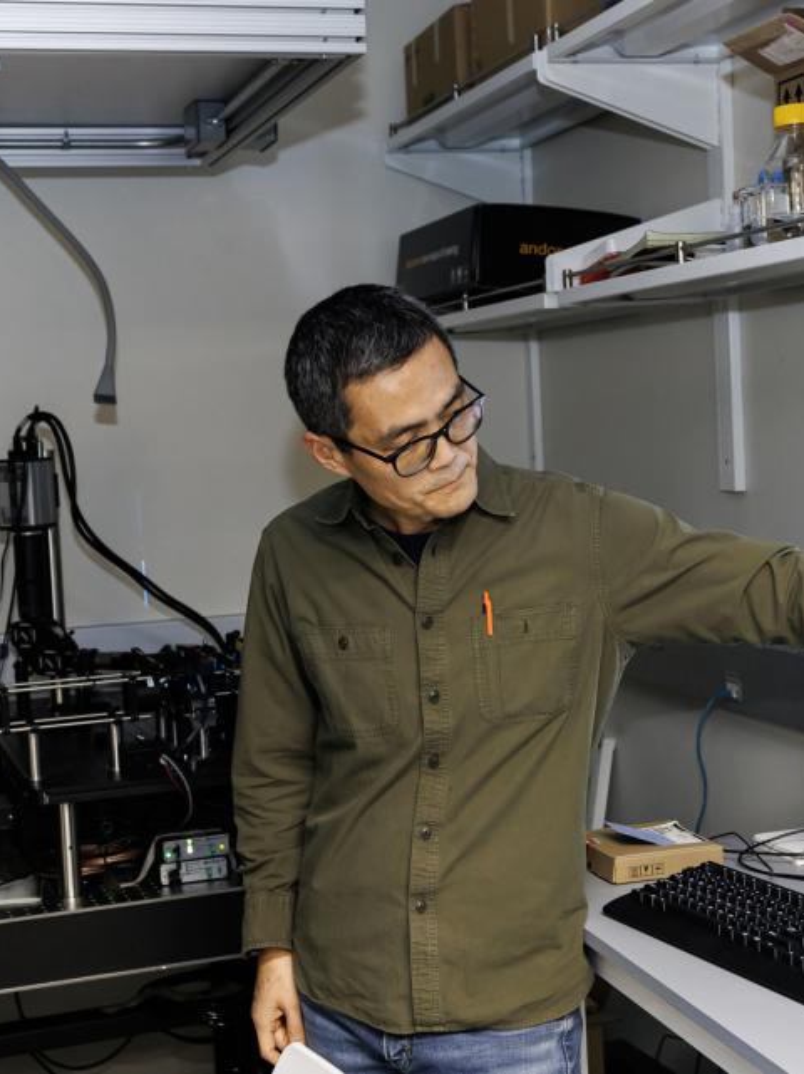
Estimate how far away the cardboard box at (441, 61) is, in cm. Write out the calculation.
Endpoints: (467, 4), (408, 120)
True size ≈ 24.9 cm
Size in pixels = sqrt((467 - 408)^2 + (120 - 4)^2) = 130 px
Focal length ≈ 1530 px
Depth = focal length * true size / size in pixels = 1530 * 24.9 / 130 = 293.1 cm
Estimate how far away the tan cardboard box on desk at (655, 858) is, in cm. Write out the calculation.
Endpoints: (586, 851), (722, 862)
True size ≈ 17.5 cm
Size in pixels = sqrt((722 - 586)^2 + (862 - 851)^2) = 136 px
Depth = focal length * true size / size in pixels = 1530 * 17.5 / 136 = 196.9 cm
